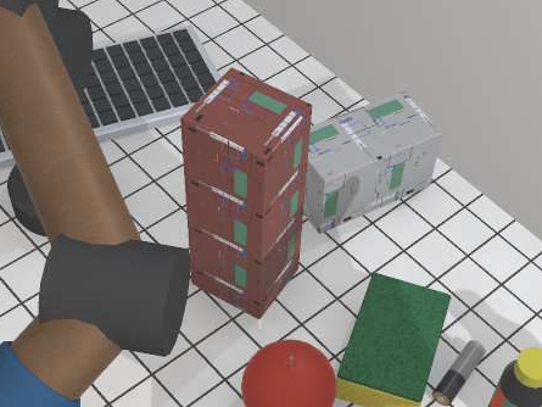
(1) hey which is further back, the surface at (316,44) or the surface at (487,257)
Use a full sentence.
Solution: Between the surface at (316,44) and the surface at (487,257), the more distant from the lens is the surface at (316,44).
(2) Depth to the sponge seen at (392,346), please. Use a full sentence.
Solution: From where the picture was taken, the sponge seen at (392,346) is about 798mm away.
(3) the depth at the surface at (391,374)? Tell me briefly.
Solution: The surface at (391,374) sits 780mm from the camera.
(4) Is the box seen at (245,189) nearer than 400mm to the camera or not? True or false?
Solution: false
